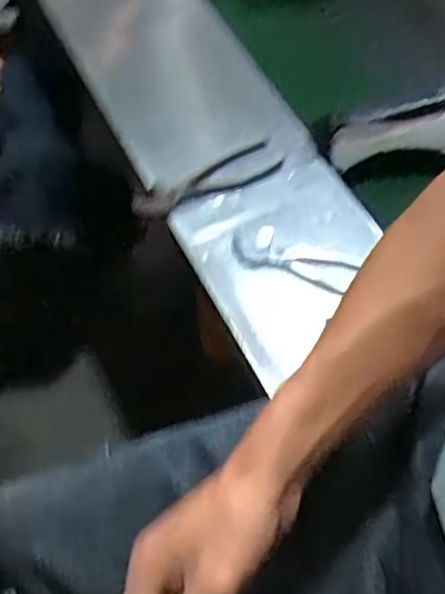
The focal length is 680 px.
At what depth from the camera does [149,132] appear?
53.17 inches

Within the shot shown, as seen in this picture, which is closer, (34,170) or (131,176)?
(34,170)

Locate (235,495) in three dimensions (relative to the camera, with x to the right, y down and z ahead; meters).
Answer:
(0.008, 0.117, 0.392)

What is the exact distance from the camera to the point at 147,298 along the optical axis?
1503mm

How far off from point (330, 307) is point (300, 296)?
56 millimetres

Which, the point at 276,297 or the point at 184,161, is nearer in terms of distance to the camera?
the point at 276,297

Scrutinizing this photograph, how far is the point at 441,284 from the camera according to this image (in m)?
0.433

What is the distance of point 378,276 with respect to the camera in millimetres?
446

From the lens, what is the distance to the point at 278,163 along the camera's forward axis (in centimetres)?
90.1

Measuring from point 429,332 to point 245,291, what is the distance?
44.6cm

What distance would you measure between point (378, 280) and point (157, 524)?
0.689ft

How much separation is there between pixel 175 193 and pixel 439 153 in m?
0.353

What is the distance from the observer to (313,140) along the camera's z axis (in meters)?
0.896

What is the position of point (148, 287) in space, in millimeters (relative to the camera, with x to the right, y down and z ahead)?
(-159, -19, 1481)

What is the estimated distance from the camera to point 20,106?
3.543 feet

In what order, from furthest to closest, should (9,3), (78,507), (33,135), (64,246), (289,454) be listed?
(64,246)
(33,135)
(9,3)
(78,507)
(289,454)

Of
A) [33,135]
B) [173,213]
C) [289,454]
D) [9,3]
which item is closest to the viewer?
[289,454]

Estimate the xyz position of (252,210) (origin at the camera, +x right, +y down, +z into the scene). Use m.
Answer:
(0.039, -0.109, 0.864)

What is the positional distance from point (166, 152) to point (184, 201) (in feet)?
1.811

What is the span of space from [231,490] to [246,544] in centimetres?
3.1

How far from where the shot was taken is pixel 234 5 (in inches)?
48.22

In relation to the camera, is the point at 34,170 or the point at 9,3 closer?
the point at 9,3

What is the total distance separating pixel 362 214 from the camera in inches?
33.08
